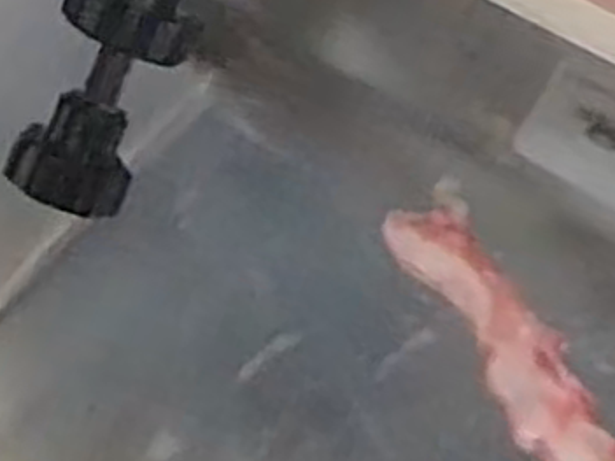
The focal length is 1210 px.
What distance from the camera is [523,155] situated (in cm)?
51.0

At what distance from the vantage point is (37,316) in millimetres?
484

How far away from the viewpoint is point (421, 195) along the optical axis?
20.05 inches

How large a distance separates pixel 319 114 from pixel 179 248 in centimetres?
8.9

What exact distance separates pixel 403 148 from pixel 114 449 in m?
0.178

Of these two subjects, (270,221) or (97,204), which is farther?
(270,221)

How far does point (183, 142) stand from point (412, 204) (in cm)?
10.2

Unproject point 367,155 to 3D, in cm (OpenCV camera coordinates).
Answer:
(2.5, -3.2, 52.1)

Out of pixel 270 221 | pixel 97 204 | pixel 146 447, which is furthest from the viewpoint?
pixel 270 221

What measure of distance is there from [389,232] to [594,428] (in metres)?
0.114

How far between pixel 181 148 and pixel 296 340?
0.104 meters

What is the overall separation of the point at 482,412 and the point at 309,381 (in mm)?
67

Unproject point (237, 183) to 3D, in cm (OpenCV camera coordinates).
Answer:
(-3.0, -2.0, 51.2)

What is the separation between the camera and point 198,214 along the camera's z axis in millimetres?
506

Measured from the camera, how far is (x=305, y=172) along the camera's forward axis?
0.517 metres

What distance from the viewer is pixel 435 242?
1.622ft

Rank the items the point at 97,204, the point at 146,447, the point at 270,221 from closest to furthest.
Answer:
the point at 97,204, the point at 146,447, the point at 270,221

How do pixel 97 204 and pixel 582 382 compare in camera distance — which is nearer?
pixel 97 204

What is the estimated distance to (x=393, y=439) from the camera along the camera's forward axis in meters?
0.454

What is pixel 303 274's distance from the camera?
0.490 metres

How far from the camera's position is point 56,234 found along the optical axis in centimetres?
49.3

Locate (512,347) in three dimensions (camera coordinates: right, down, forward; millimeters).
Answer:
(79, 45, 466)

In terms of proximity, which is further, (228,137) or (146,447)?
(228,137)
